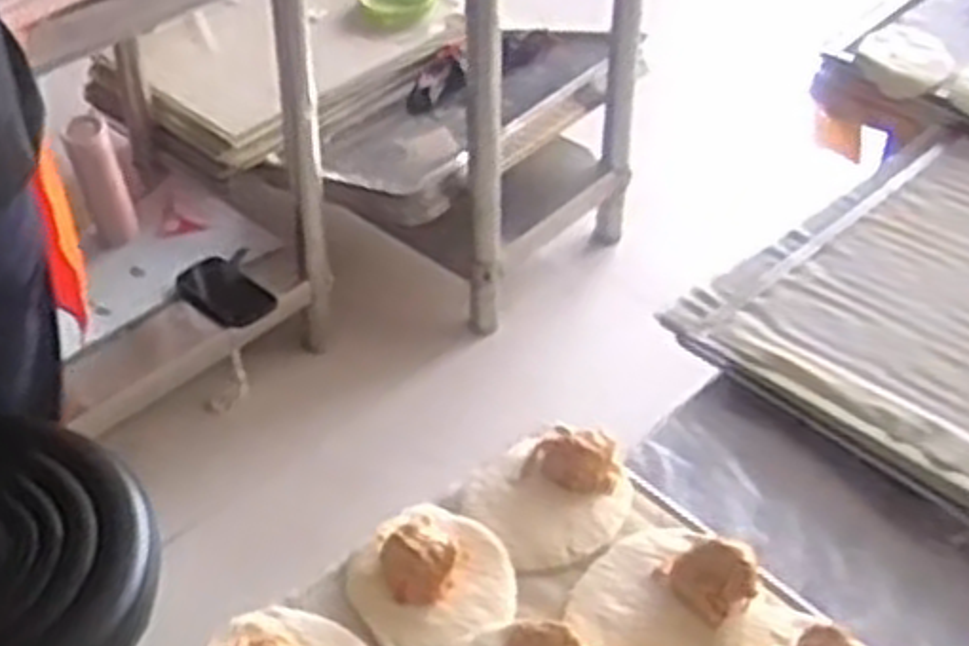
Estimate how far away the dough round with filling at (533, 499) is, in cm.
80.5
